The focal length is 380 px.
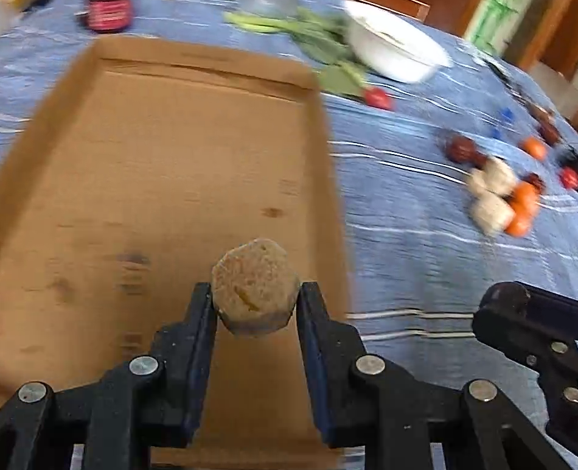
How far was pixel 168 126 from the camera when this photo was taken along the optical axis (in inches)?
10.75

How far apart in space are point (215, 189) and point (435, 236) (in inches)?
6.92

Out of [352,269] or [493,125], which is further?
[493,125]

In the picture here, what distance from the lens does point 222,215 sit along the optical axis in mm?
240

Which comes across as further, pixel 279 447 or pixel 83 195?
pixel 83 195

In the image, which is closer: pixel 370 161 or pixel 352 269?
pixel 352 269

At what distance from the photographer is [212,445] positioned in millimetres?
163

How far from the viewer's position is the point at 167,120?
277 mm

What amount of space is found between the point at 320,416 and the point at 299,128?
0.270 m

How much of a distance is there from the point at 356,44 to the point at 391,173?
0.617ft

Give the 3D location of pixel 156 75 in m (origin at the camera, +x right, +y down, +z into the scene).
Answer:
(-0.120, -0.144, 0.302)

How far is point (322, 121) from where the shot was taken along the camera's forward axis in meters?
0.277

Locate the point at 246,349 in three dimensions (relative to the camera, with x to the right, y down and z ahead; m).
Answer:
(-0.022, 0.062, 0.196)

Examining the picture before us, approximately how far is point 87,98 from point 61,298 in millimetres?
184

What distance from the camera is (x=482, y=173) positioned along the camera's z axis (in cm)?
32.9

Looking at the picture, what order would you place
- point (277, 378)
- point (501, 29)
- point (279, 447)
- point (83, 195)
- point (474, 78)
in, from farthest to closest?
point (501, 29), point (474, 78), point (83, 195), point (277, 378), point (279, 447)

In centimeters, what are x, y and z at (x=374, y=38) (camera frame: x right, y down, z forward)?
(10.0, -21.5, 36.7)

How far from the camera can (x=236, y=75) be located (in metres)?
0.310

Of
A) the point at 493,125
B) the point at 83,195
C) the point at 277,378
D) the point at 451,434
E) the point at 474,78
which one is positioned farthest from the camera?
the point at 474,78

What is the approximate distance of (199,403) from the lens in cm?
7.8

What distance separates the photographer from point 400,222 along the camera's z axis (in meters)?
0.283

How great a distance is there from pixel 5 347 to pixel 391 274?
245mm

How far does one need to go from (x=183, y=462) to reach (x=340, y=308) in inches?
4.26
